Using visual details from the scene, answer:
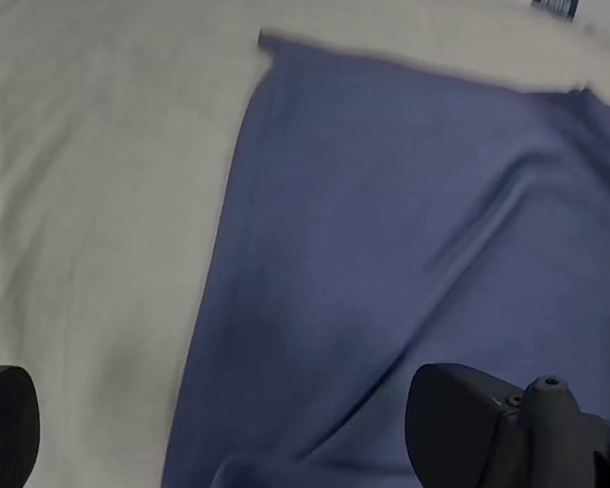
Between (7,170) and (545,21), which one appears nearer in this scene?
(7,170)

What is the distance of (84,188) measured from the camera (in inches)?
9.87

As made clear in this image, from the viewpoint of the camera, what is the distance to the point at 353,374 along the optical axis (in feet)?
0.697

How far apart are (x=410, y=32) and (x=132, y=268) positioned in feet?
1.717

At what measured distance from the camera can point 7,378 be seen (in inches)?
2.82

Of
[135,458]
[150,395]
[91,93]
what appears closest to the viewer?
[135,458]

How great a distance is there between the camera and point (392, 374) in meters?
0.216

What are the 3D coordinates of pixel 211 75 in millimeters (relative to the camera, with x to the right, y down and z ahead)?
(-91, -171, 363)

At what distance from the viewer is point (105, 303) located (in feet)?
0.677

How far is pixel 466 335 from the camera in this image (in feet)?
0.782

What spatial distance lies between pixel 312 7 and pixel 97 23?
325 mm

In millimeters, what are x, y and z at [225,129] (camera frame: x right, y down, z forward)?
(-66, -96, 315)

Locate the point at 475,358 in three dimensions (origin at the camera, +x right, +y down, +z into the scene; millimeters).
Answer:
(107, 73, 229)

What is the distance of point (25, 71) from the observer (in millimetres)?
327

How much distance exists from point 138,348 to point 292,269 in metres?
0.104

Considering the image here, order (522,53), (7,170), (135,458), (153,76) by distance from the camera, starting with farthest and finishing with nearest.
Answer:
(522,53) > (153,76) > (7,170) > (135,458)

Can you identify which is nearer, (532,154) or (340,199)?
(340,199)

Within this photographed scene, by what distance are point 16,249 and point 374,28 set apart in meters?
0.529

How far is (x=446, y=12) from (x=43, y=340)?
2.576ft

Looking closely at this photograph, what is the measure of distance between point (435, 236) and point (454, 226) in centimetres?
2.2

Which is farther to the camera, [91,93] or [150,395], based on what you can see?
[91,93]

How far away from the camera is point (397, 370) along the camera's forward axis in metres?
0.218

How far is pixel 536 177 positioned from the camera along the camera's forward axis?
34.9 centimetres
